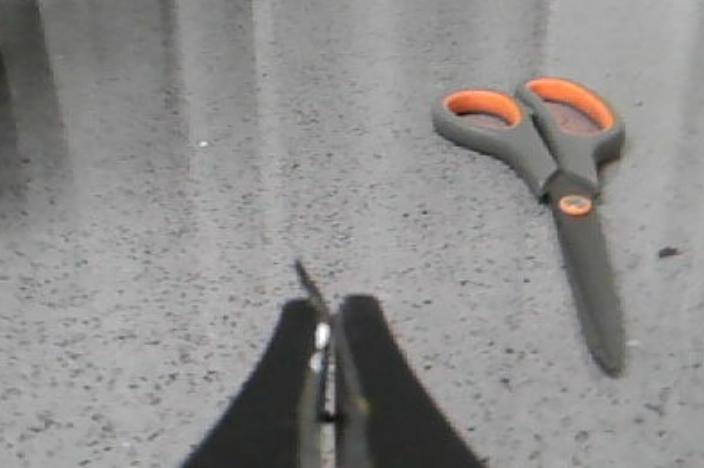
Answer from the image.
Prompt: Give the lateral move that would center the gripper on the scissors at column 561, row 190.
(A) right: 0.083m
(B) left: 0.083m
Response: (A) right: 0.083m

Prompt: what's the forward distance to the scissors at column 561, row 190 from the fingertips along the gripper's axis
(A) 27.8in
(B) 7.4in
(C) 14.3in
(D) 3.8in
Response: (B) 7.4in

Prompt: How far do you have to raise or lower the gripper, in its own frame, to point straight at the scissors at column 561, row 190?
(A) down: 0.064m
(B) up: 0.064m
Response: (A) down: 0.064m

